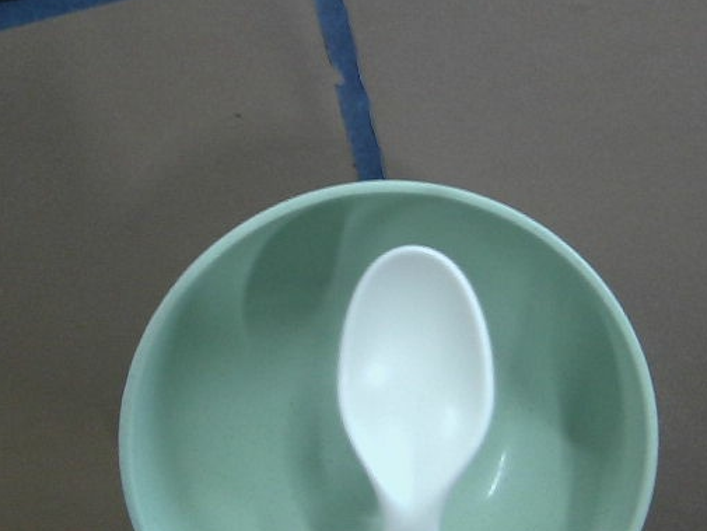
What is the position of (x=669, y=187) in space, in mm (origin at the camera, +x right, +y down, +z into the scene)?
(104, -26, 214)

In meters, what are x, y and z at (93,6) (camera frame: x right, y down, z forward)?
(-0.082, -0.081, 0.207)

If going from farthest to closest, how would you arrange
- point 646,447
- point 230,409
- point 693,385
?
point 693,385
point 230,409
point 646,447

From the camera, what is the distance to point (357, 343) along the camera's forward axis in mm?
154

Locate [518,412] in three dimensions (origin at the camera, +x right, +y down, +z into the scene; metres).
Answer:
(0.052, 0.046, 0.203)

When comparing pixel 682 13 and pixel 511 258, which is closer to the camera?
pixel 511 258

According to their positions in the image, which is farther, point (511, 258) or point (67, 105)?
point (67, 105)

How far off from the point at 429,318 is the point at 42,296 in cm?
13.1

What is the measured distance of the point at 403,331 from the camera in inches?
6.09

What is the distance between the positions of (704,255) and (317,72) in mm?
141

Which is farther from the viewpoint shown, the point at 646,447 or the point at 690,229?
the point at 690,229

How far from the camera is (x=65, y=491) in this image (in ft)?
0.71

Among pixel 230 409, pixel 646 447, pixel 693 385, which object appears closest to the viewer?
pixel 646 447

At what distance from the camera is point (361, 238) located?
187mm

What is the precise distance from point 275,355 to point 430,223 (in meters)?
0.06

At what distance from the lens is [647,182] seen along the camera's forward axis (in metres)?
0.21

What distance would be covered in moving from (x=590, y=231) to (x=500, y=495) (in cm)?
9.0

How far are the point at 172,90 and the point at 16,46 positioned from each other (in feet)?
0.17

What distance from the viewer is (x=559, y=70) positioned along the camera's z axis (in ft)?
0.69

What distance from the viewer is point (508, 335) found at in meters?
0.20

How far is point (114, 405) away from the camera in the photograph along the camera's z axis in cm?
21.4

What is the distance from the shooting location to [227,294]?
0.592ft
